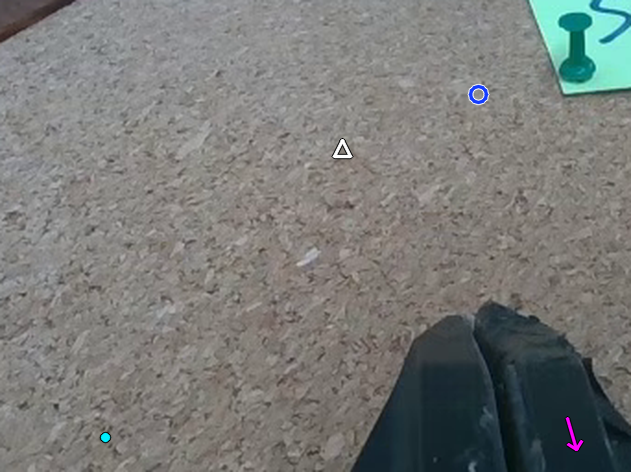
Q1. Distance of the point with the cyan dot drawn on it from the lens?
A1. Its depth is about 0.104 m.

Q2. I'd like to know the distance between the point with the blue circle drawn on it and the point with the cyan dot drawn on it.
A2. 0.098 m

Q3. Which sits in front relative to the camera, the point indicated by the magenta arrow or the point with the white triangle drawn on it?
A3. The point indicated by the magenta arrow.

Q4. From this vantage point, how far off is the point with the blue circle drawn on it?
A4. Its depth is about 0.152 m.

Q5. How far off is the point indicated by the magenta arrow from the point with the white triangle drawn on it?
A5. ~0.090 m

